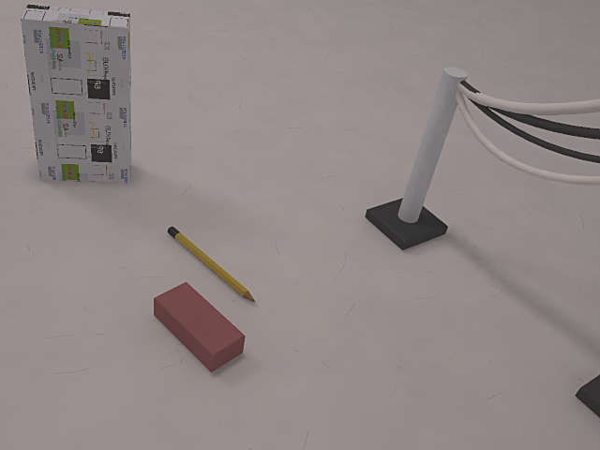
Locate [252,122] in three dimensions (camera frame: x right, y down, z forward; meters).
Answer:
(-0.065, -0.140, 0.850)

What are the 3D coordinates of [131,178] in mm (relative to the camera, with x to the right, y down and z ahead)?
(-191, -53, 705)

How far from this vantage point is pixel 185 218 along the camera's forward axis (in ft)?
2.175

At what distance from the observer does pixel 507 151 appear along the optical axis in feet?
2.951

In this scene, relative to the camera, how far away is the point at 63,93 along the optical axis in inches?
24.35

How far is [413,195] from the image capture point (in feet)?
2.212

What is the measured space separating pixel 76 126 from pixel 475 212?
0.469 m

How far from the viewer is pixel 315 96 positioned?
94.4 centimetres

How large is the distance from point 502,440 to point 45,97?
52.6 cm

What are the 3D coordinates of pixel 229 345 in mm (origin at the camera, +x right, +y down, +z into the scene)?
(-58, 98, 508)

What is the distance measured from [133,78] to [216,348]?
20.95 inches

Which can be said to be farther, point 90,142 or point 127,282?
point 90,142

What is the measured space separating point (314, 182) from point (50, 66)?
0.320m

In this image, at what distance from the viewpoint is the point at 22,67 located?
2.855 feet

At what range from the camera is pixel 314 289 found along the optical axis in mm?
609

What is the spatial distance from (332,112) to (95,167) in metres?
0.372

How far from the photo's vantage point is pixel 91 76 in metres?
0.612

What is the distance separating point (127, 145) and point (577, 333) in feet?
1.637

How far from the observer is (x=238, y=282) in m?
0.588

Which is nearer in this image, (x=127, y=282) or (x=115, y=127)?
(x=127, y=282)
